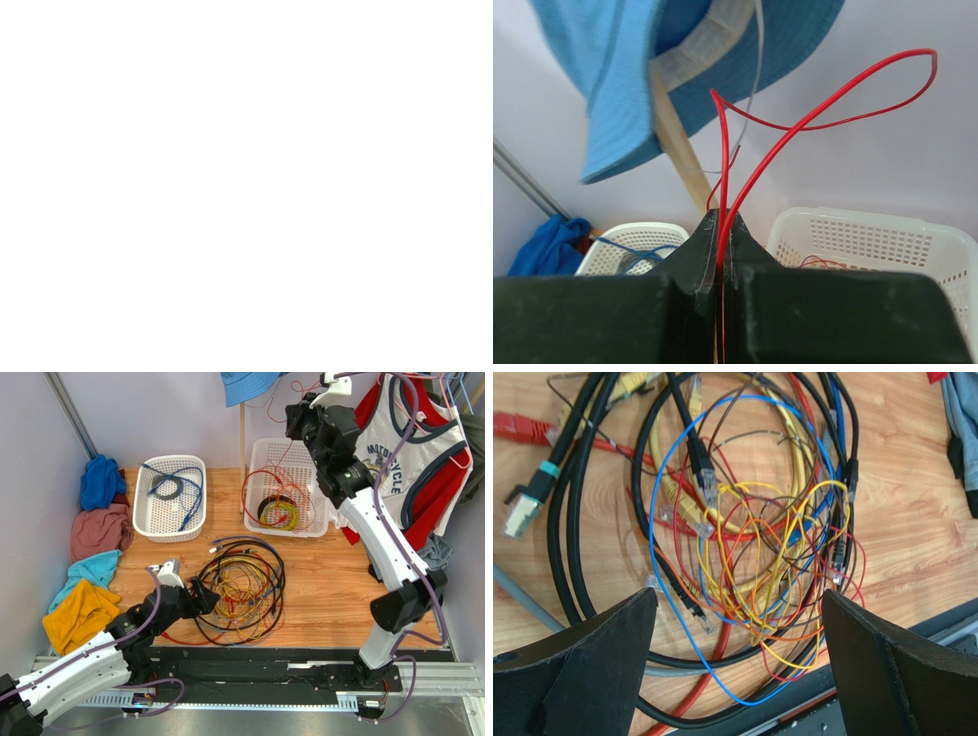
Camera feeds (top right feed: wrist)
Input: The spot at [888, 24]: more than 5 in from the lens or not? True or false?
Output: true
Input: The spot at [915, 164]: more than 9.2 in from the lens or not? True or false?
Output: true
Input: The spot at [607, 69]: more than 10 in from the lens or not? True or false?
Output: false
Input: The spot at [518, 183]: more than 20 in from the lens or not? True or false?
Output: true
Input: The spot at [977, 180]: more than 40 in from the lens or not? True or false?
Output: false
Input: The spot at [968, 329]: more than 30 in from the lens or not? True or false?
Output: false
